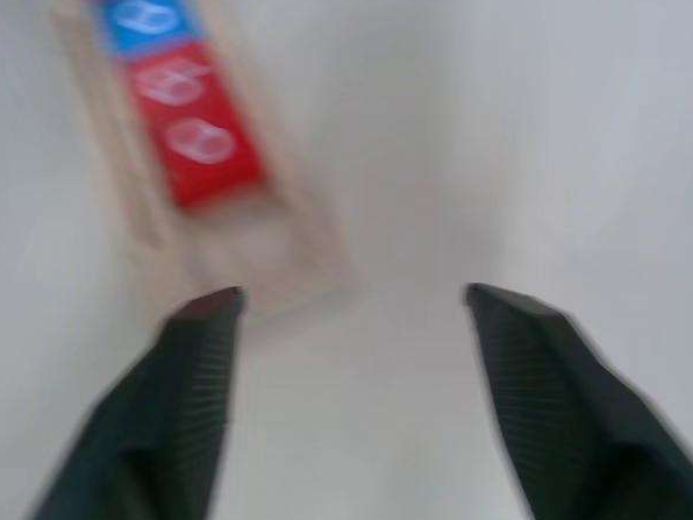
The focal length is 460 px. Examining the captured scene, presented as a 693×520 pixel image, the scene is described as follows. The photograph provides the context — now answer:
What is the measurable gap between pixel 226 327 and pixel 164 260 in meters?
0.071

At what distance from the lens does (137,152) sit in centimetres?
15.4

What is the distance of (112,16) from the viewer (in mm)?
158

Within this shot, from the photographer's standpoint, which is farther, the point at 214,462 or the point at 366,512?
the point at 366,512

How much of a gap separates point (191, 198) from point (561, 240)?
119 millimetres

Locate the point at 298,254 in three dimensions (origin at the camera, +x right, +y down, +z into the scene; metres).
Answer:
(-0.015, -0.002, 0.145)

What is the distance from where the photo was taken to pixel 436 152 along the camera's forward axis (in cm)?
16.1

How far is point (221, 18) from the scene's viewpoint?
0.558 feet

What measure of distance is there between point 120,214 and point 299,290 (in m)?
0.065

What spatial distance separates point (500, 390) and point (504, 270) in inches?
2.53

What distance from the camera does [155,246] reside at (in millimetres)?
145

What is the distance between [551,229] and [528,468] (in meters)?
0.094

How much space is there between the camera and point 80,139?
15.7cm

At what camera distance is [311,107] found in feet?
0.532

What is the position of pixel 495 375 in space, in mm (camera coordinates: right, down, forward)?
(28, 22, 87)

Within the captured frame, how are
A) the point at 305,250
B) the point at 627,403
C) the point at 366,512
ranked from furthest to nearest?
the point at 305,250, the point at 366,512, the point at 627,403

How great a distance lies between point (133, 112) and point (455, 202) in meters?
0.112

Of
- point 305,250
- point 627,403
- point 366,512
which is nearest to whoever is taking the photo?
point 627,403

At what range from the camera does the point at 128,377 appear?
68mm

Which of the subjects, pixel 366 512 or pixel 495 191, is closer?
pixel 366 512

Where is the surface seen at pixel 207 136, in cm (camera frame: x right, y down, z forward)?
(-4.5, -4.0, 14.9)

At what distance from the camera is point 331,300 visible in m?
0.138
